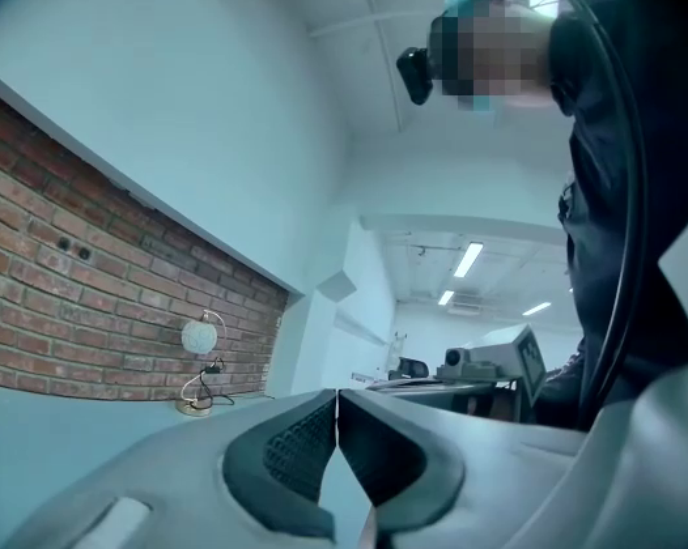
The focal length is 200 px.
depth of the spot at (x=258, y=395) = 94.7 cm
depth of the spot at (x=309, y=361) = 120.8 cm
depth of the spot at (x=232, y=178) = 69.0 cm
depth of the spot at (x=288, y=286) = 113.7 cm
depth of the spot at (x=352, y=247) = 137.9 cm
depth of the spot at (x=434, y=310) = 451.8 cm
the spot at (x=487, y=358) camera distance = 14.7 cm
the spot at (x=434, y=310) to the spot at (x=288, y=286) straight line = 430.1 cm
